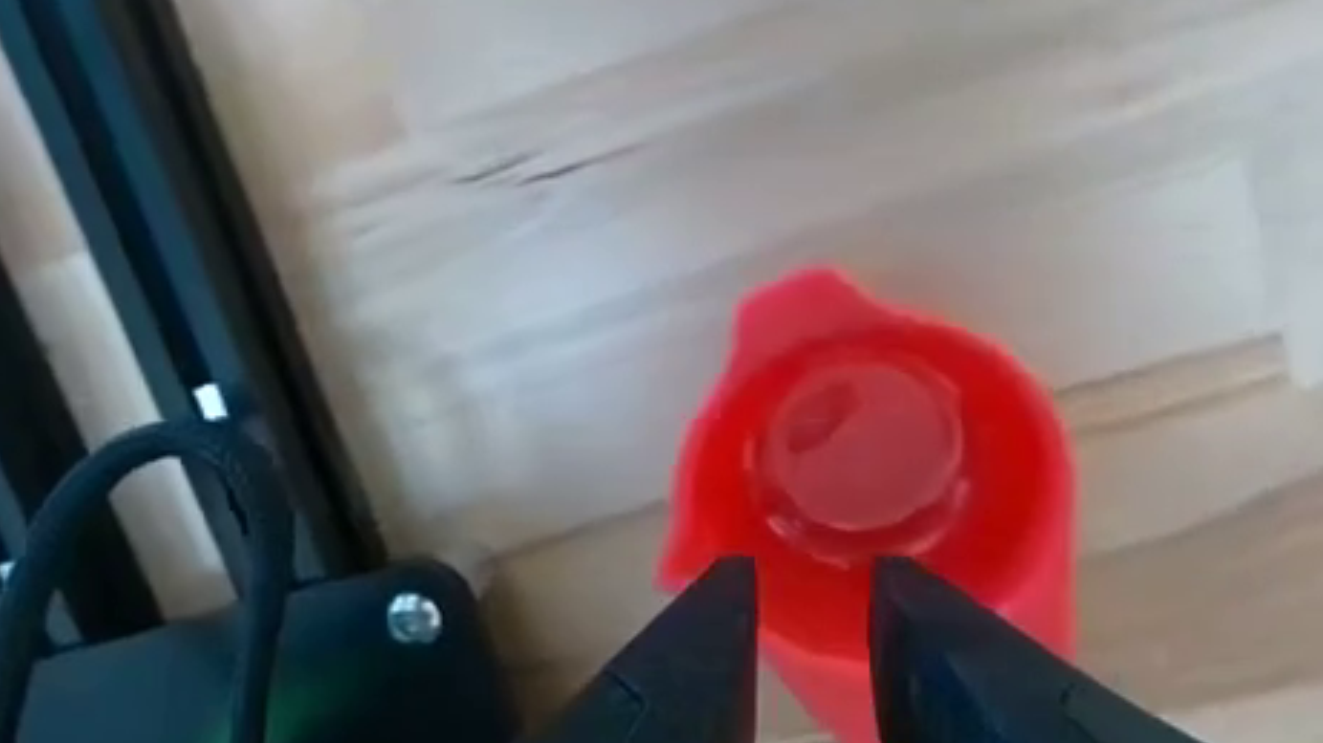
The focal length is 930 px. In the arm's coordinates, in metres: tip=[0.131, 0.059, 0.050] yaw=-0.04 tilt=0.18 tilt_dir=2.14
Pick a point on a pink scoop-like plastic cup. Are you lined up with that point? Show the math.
Pink scoop-like plastic cup: pixel (879, 474)
Where the gripper would land: (829, 488)
Gap right in the image ~ 0.009 m
Gap up in the image ~ 0.002 m
Image right, in the arm's axes = (cos(yaw), sin(yaw)) = (cos(-0.04), sin(-0.04)) = (0.999, -0.040)
Image up, in the arm's axes = (-sin(yaw), cos(yaw)) = (0.040, 0.999)
Move = gap right * image right + gap up * image up = 0.009 * (0.999, -0.040) + 0.002 * (0.040, 0.999) = (0.009, 0.002) m
Target = tip + move = (0.131, 0.059) + (0.009, 0.002) = (0.140, 0.061) m
Distance to move = sqrt(0.009**2 + 0.002**2) = 0.009 m
Lined up (within 0.02 m)? 0.009 < 0.02, so yes
